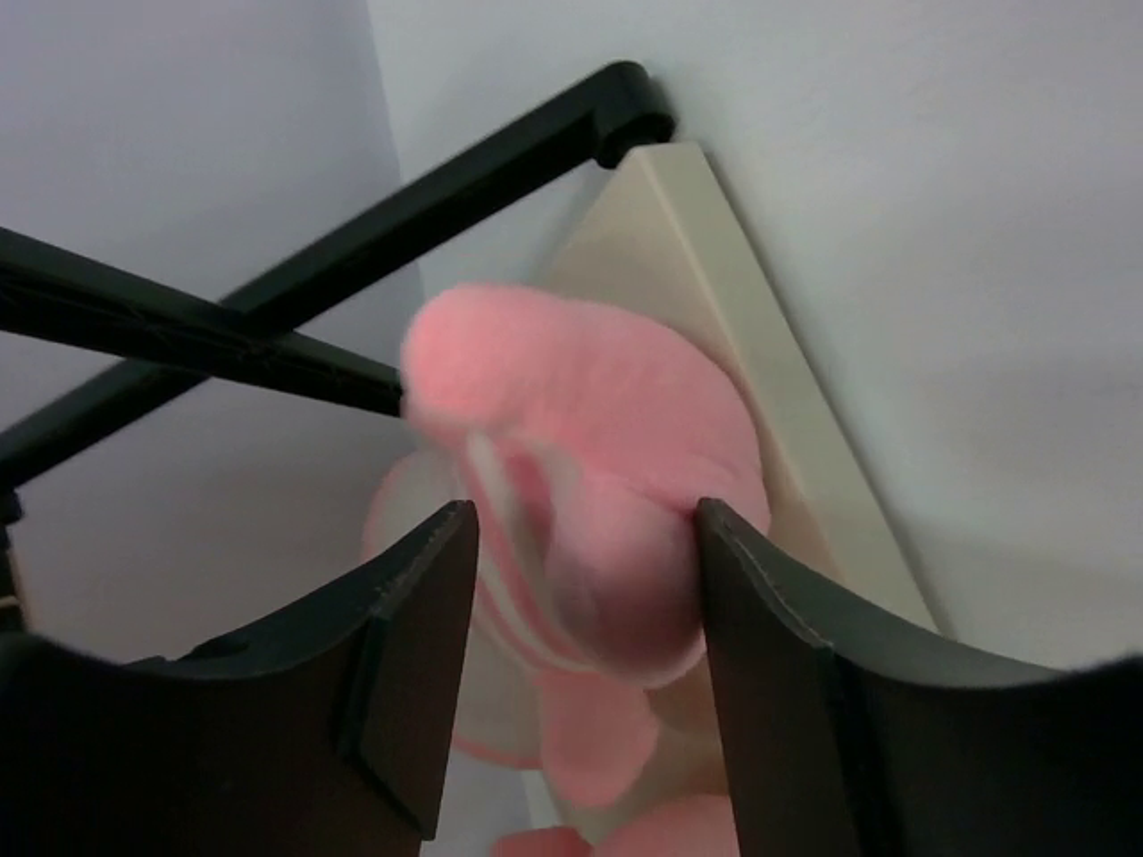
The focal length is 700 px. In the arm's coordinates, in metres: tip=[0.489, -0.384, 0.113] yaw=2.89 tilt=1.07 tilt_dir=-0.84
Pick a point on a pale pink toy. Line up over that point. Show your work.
Pale pink toy: pixel (572, 413)
Spot straight below the gripper: (584, 519)
Error right in the picture ~ -0.008 m
Error up in the picture ~ 0.022 m
Picture right, in the arm's axes = (cos(yaw), sin(yaw)) = (cos(2.89), sin(2.89)) = (-0.969, 0.249)
Picture up, in the arm's axes = (-sin(yaw), cos(yaw)) = (-0.249, -0.969)
Move = error right * picture right + error up * picture up = -0.008 * (-0.969, 0.249) + 0.022 * (-0.249, -0.969) = (0.002, -0.023) m
Target = tip + move = (0.489, -0.384) + (0.002, -0.023) = (0.491, -0.407) m
Distance to move = sqrt(0.002**2 + (-0.023)**2) = 0.023 m
Lined up already (within 0.02 m)? 0.023 >= 0.02, so no
